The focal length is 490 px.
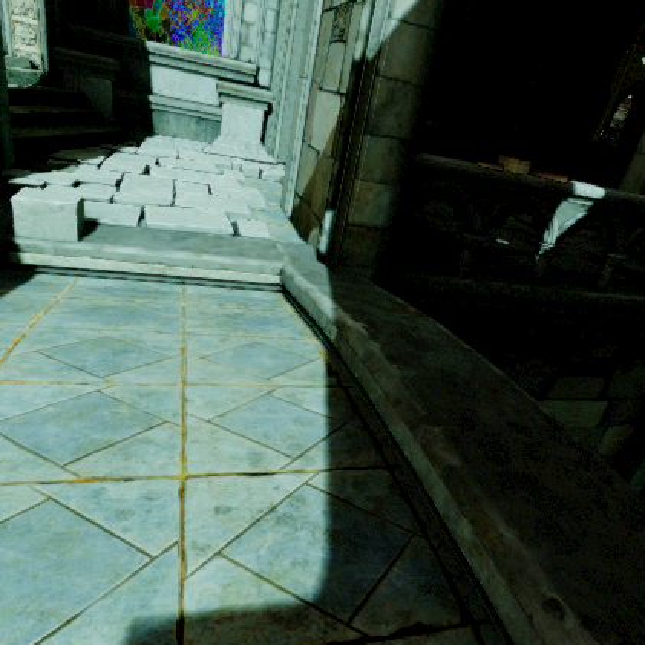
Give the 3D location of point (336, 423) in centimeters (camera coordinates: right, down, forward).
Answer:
(8, 53, 253)

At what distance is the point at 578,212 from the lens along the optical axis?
5631 millimetres

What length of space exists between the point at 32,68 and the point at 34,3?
91cm

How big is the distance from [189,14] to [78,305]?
15.4 metres

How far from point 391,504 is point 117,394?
1.46 meters

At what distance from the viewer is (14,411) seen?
2.24 metres

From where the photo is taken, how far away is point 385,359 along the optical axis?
8.46 feet

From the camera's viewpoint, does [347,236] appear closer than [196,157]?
Yes

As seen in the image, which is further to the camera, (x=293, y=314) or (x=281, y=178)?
(x=281, y=178)

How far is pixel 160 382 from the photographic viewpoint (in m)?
2.68

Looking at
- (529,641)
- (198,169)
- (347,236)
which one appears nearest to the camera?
(529,641)

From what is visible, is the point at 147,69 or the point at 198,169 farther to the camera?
the point at 147,69

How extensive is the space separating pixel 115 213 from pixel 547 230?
4.79 m

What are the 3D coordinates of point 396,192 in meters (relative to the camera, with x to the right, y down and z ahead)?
(0.72, -1.26, 4.77)

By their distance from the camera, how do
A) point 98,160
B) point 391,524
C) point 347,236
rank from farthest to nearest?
point 98,160 > point 347,236 > point 391,524

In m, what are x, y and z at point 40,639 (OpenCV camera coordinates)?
(-0.76, 0.86, 1.34)

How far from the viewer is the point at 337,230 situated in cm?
497

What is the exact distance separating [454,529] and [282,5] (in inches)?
376

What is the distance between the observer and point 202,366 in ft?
9.63

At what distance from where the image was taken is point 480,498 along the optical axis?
1655mm

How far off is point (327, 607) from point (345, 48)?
487 cm

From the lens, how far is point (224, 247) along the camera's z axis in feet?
16.5

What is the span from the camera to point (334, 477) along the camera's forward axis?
2.13 meters
